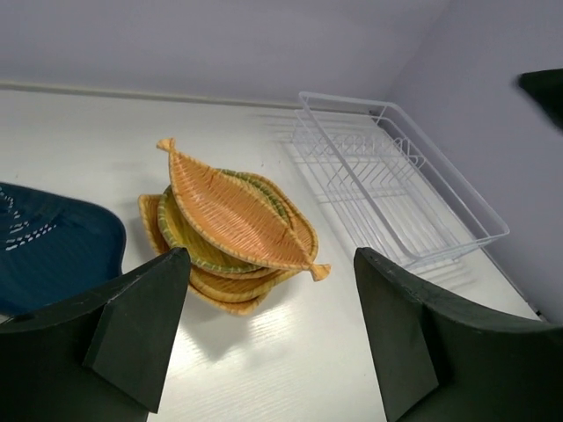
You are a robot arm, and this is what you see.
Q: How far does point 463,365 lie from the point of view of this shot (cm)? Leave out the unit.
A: 6.1
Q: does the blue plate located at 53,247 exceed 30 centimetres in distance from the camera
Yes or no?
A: yes
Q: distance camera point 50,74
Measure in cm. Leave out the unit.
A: 60.6
